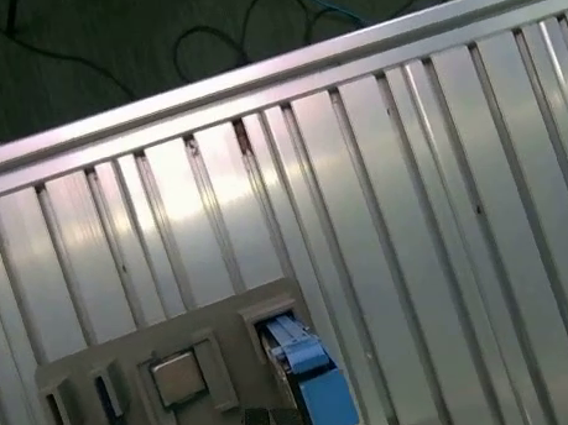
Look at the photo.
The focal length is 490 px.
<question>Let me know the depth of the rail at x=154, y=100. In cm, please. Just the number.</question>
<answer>37.7</answer>
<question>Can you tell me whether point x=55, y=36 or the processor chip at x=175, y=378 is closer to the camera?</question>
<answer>processor chip at x=175, y=378</answer>
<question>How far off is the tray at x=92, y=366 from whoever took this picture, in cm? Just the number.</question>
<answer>34.3</answer>
